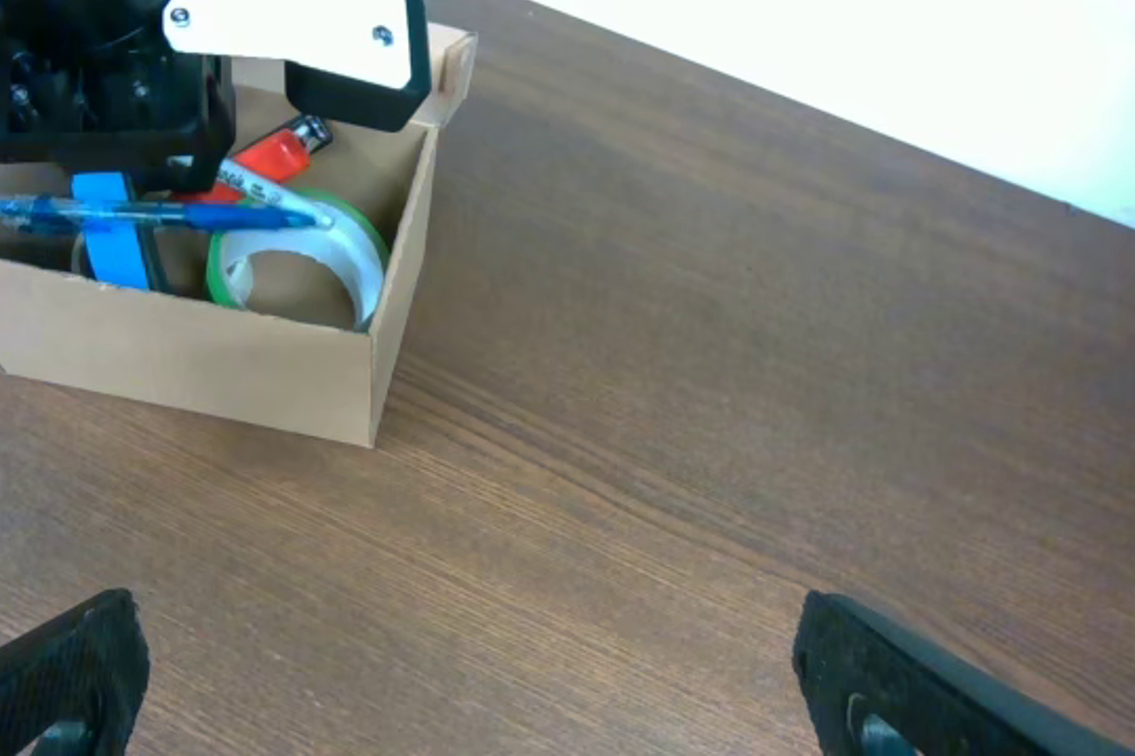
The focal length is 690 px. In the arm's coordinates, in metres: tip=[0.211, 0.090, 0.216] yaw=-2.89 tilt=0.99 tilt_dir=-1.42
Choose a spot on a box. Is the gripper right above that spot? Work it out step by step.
Box: pixel (279, 369)
Spot straight below the gripper: (397, 740)
Offset right in the image ≈ -0.063 m
Offset up in the image ≈ 0.139 m
Image right, in the arm's axes = (cos(yaw), sin(yaw)) = (cos(-2.89), sin(-2.89)) = (-0.969, -0.249)
Image up, in the arm's axes = (-sin(yaw), cos(yaw)) = (0.249, -0.969)
Move = offset right × image right + offset up × image up = -0.063 × (-0.969, -0.249) + 0.139 × (0.249, -0.969) = (0.096, -0.119) m
Goal = tip + move = (0.211, 0.090) + (0.096, -0.119) = (0.307, -0.029) m
Length of the move = √(0.096² + (-0.119)²) = 0.153 m
Lined up (within 0.02 m)? 0.153 ≥ 0.02, so no
